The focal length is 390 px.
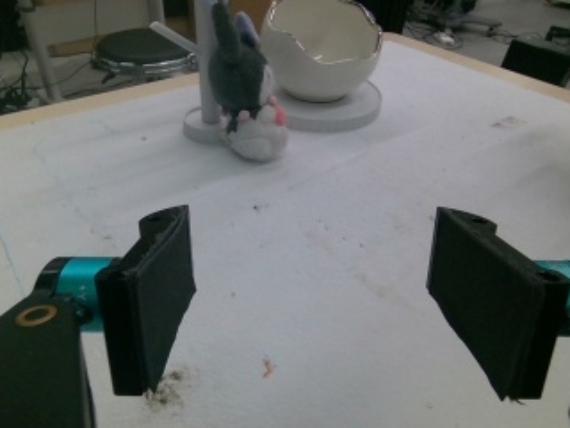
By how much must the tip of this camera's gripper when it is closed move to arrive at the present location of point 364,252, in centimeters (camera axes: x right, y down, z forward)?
(5.1, 2.1, 17.2)

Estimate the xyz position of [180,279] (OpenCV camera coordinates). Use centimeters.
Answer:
(-2.5, 1.6, 9.2)

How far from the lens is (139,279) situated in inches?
2.78

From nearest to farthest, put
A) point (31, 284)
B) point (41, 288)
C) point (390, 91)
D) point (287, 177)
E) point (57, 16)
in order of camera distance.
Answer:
point (41, 288) < point (31, 284) < point (287, 177) < point (390, 91) < point (57, 16)

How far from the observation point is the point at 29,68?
5.963ft

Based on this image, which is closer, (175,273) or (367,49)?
(175,273)

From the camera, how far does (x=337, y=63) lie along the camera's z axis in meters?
0.392

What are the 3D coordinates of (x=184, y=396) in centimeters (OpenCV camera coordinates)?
(-5.2, 9.3, 19.6)

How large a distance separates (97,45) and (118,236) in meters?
1.073

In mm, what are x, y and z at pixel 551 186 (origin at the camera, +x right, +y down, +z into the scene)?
(254, -26, 373)

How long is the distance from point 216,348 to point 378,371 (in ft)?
0.300

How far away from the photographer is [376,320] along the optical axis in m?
0.241

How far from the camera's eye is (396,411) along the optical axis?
200mm

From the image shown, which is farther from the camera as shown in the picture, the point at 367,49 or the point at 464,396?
the point at 367,49

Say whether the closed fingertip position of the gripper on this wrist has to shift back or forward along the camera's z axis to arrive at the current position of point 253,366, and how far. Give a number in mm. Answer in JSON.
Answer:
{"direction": "forward", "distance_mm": 98}

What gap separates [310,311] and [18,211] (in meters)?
0.235

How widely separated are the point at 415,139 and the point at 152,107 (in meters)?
0.296

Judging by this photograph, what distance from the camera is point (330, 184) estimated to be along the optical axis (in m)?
0.347

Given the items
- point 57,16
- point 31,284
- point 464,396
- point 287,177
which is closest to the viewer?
point 464,396

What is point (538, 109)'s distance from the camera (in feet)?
1.679

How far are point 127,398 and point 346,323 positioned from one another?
0.129 m

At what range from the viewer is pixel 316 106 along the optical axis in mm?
438

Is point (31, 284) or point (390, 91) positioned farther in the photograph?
point (390, 91)

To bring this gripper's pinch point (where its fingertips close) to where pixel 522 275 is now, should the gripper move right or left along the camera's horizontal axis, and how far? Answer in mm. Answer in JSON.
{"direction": "right", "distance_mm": 37}

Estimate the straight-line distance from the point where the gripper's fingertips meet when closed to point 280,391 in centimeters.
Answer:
12.3

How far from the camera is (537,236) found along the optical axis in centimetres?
31.6

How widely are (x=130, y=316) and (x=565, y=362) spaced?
26.0 cm
